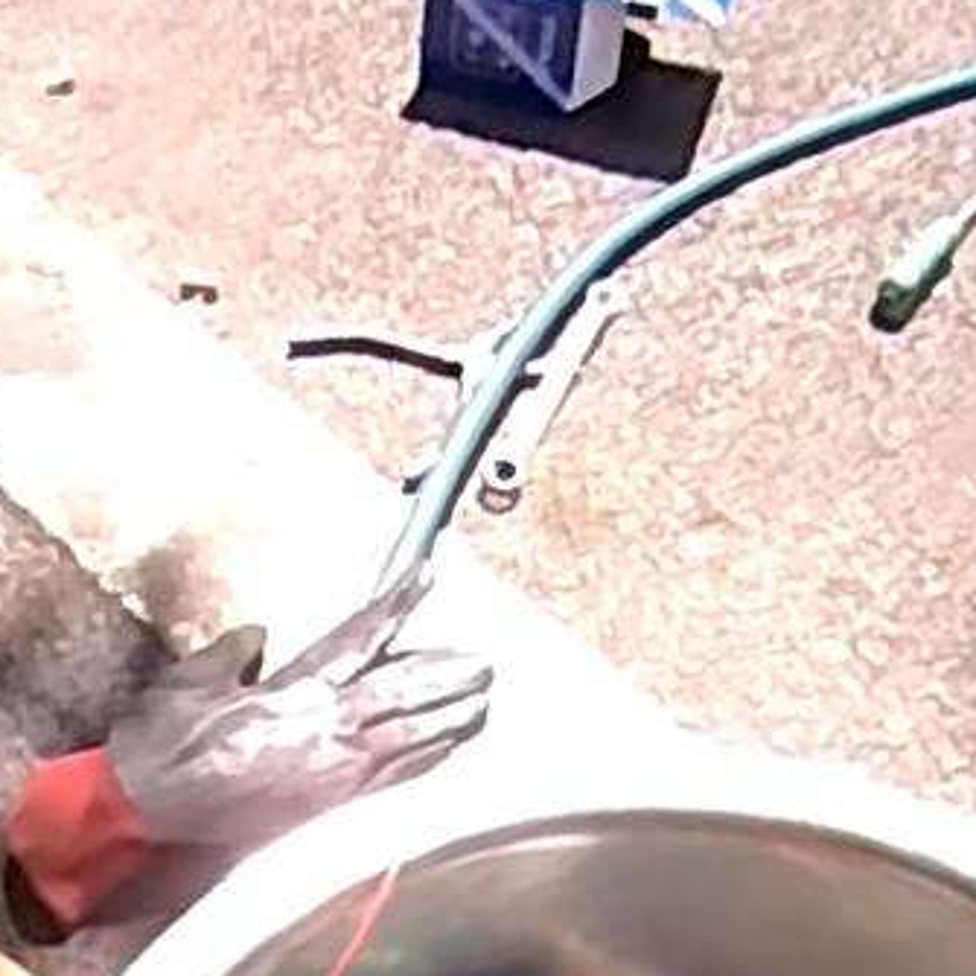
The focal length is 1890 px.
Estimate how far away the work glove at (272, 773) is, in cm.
79.0
